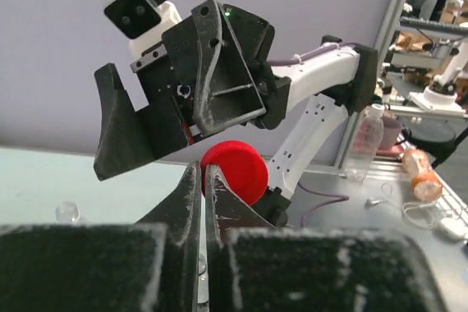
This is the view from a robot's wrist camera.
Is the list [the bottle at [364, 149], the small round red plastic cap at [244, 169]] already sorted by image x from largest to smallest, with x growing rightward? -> Yes.
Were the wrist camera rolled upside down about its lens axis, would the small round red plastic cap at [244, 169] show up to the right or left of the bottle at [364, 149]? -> Right.
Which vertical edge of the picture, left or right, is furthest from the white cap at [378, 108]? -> Left.
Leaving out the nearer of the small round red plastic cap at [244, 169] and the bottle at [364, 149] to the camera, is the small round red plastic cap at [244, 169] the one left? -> No.
